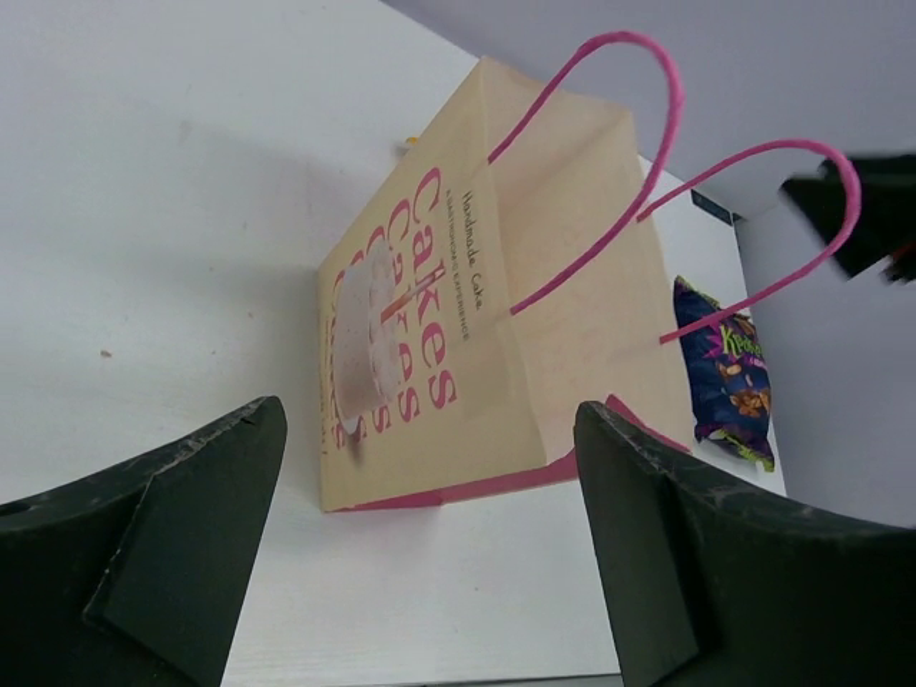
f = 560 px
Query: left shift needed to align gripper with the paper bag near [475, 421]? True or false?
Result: false
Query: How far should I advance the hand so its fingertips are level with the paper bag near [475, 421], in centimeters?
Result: The paper bag near [475, 421] is 6 cm ahead.
